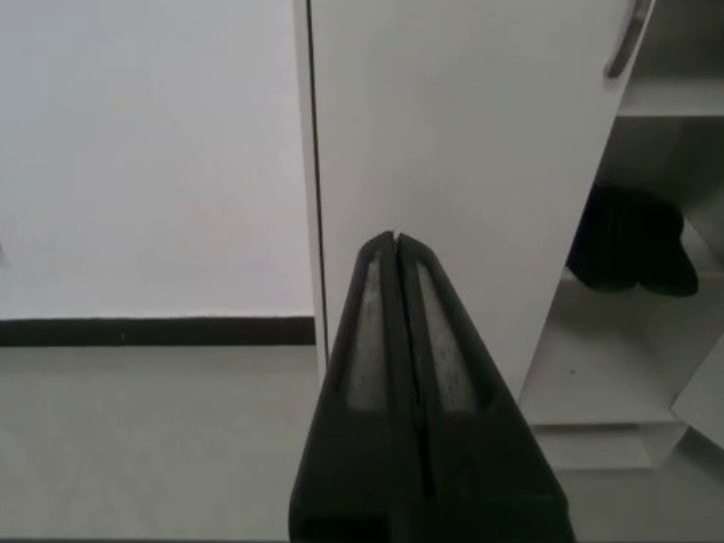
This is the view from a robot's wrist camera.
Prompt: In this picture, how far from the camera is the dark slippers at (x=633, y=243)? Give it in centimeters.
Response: 70

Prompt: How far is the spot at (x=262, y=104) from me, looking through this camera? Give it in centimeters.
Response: 74

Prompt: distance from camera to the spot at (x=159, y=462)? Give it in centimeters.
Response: 88

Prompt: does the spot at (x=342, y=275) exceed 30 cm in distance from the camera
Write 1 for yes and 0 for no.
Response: 1

